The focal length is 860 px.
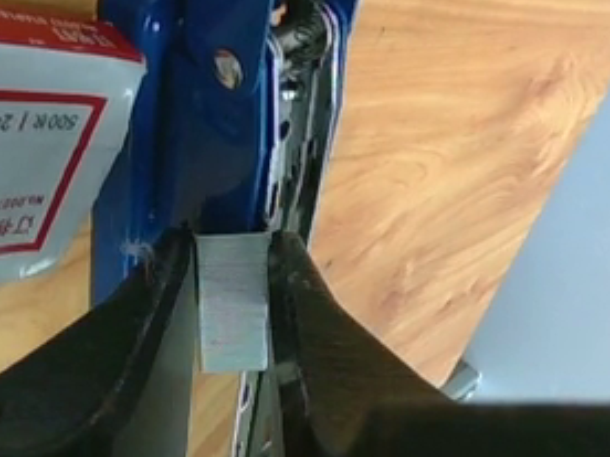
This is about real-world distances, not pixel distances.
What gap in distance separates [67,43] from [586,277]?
0.495 m

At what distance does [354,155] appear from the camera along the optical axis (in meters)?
0.232

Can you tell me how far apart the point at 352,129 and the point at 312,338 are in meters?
0.131

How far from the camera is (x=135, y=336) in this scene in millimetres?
98

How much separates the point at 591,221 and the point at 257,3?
1.547ft

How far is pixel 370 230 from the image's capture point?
10.78 inches

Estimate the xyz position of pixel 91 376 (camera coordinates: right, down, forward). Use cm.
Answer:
(-2.1, 1.5, 8.6)

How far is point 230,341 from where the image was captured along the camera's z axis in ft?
0.489

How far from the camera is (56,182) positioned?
12.3 cm

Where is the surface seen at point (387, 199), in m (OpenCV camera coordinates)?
(0.026, -0.009, 0.271)

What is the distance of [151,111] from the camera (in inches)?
5.37

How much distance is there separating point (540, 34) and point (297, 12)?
7.74 inches

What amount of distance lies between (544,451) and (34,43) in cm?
8.9

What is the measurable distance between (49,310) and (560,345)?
0.470 metres

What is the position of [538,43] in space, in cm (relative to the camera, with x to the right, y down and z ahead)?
(8.2, -6.6, 30.2)

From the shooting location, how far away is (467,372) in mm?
600

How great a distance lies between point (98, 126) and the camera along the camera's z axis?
0.401 feet

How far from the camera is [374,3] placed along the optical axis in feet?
0.634
